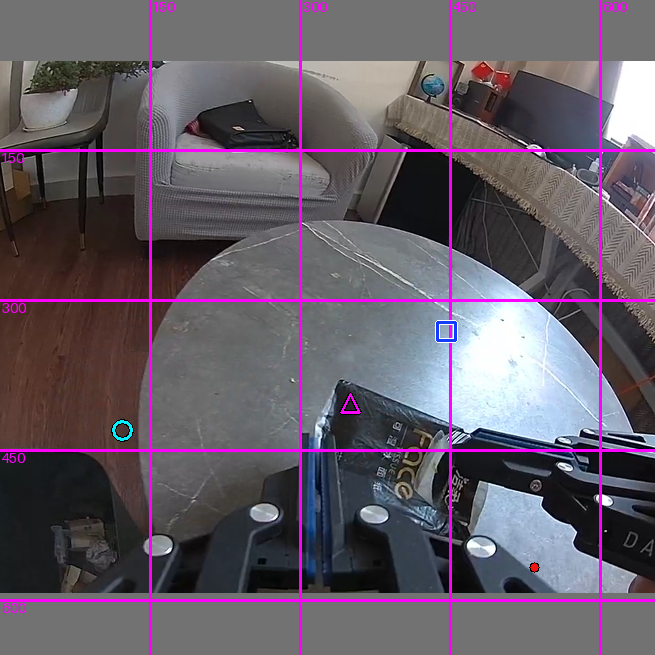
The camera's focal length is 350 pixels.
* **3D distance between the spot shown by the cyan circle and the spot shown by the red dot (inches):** 29
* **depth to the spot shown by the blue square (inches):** 11
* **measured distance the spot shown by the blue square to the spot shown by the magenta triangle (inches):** 7
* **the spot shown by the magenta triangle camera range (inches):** 6
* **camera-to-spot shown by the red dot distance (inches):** 6
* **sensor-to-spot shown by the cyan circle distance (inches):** 24
